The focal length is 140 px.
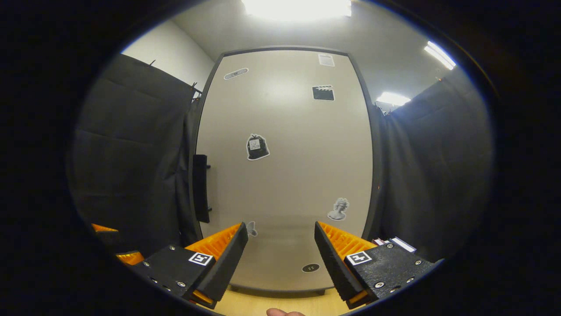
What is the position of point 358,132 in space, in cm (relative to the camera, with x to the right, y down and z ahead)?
(14.5, -6.1, 22.7)

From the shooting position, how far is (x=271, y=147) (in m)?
0.242

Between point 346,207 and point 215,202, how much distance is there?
247 millimetres

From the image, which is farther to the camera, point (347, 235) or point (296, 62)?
point (296, 62)

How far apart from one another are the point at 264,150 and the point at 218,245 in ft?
0.607

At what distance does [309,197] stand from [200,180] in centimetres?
19.7

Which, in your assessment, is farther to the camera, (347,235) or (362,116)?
(362,116)

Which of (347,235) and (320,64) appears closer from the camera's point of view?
(347,235)

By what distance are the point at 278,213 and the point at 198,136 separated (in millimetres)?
237

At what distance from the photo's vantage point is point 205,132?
0.828 feet

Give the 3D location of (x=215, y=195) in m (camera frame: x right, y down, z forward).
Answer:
(-0.126, 0.076, 0.243)

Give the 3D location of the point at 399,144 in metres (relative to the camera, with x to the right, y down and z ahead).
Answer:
(0.816, -0.134, 0.698)

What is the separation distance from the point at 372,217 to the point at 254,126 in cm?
30.7

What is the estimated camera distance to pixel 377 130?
22.1 cm

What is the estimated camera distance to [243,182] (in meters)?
0.242

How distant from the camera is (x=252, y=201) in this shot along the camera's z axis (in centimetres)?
24.0

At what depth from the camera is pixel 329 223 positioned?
0.740 feet

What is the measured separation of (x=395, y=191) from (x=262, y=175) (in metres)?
0.900

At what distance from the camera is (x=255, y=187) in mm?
240

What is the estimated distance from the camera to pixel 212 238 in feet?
0.331

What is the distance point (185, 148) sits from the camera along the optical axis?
0.921m
